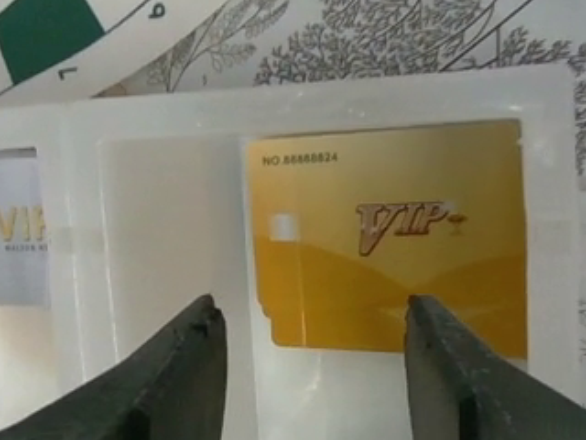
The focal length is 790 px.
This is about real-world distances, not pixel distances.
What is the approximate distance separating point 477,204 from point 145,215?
94 mm

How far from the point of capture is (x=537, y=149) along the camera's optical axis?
0.159m

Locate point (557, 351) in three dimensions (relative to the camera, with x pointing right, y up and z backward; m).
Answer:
(0.055, -0.027, -0.164)

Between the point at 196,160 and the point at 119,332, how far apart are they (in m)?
0.059

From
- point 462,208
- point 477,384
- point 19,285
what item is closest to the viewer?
point 477,384

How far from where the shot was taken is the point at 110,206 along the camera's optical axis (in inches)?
7.81

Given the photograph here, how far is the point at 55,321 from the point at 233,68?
0.105 meters

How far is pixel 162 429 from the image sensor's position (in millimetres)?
93

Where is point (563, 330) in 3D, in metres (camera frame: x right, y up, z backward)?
(0.056, -0.023, -0.163)

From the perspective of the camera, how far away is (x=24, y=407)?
0.314 m

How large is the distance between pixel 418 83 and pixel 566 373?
68 mm

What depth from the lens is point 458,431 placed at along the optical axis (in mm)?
93

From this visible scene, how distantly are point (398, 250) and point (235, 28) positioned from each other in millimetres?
92

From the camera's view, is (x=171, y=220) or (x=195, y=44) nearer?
(x=171, y=220)

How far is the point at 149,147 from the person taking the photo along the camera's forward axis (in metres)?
0.208

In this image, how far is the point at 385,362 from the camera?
25.6 cm

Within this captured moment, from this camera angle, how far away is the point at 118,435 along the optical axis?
82mm

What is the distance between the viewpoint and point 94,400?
3.73 inches

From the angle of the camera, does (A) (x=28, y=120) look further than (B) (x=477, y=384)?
Yes

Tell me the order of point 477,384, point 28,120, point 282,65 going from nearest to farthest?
point 477,384 → point 28,120 → point 282,65

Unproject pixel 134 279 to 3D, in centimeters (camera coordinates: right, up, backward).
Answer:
(-4.1, -1.5, -20.5)

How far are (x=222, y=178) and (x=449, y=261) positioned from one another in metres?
0.075

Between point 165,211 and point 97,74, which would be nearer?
point 165,211
